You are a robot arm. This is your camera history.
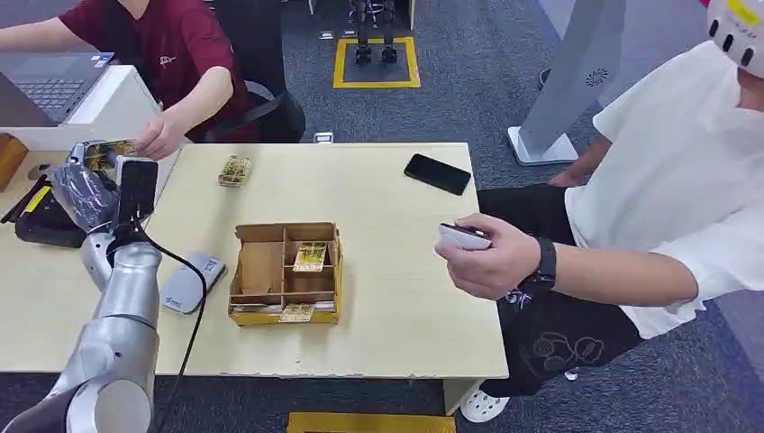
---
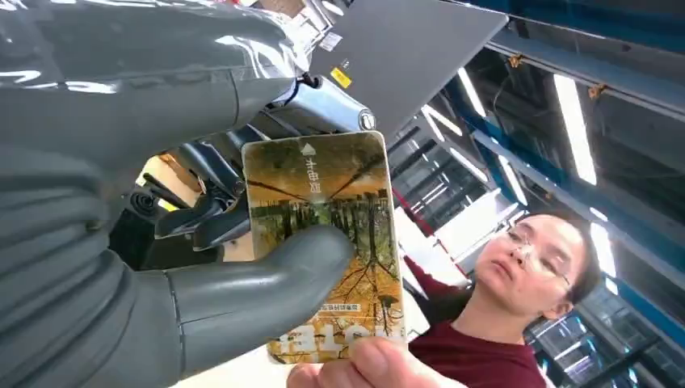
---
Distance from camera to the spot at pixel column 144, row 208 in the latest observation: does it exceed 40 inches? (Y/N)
N
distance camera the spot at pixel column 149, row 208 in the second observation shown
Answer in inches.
19.7 inches
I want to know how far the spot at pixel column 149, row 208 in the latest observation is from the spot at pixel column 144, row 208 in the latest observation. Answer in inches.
0.3 inches
